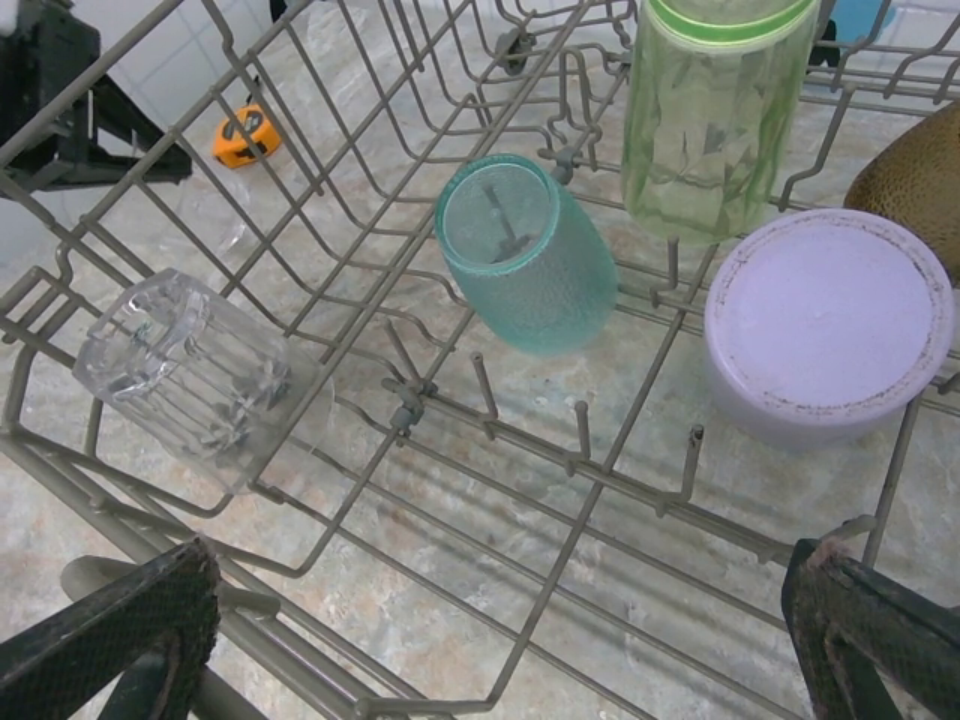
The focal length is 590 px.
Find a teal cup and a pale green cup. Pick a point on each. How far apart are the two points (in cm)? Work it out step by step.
Teal cup: at (525, 255), depth ≈ 23.5 cm
Pale green cup: at (717, 113), depth ≈ 22.9 cm
Gap in the image plane ≈ 9.3 cm
Depth gap = 23.5 - 22.9 = 0.6 cm
Straight-line distance = √(gap in the image plane² + depth gap²) = √(9.3² + 0.6²) = 9.3 cm
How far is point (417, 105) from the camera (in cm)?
48.8
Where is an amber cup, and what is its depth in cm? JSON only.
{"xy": [915, 173], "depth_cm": 23.0}
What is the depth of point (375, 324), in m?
0.395
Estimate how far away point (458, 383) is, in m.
0.357
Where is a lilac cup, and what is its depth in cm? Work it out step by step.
Location: (830, 323)
Edge pixels: (811, 210), (846, 435)
Apparent size = √((846 - 811)² + (435 - 210)²) = 228 px
Physical size ≈ 6.3 cm
Distance = focal length × physical size / apparent size = 590 × 6.3 / 228 = 16.3 cm
